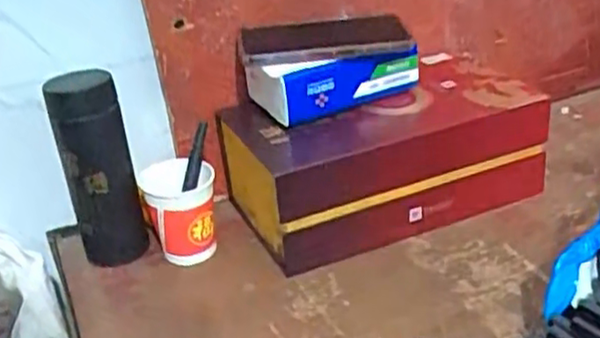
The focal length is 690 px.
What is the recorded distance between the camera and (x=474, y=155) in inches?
26.64

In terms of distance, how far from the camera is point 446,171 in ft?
2.211

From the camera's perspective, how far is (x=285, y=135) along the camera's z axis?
25.40 inches

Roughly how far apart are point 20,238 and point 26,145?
0.320ft

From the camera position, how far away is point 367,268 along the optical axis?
64.3 centimetres

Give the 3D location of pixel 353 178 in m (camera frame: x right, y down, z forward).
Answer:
(0.048, 0.008, 0.624)

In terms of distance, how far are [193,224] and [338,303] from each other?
5.95 inches

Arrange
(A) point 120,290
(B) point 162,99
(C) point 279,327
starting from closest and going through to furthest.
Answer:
(C) point 279,327, (A) point 120,290, (B) point 162,99

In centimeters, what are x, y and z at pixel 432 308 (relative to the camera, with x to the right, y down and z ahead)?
(11.2, 11.8, 58.5)

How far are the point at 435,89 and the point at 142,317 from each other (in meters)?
0.359

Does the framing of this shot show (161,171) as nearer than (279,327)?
No

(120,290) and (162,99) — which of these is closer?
(120,290)

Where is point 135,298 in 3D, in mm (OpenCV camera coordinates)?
(-153, 120, 641)

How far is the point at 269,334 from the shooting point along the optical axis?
57.9 cm

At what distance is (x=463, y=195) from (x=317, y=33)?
0.218m

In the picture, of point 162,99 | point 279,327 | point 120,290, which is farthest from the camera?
point 162,99

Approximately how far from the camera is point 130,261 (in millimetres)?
649

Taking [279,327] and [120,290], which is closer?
[279,327]

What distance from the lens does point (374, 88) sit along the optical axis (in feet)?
2.238

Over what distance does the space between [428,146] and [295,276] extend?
17.4 centimetres

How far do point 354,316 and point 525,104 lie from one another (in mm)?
272

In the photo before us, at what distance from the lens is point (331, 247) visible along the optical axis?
0.651 m

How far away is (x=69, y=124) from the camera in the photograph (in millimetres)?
626
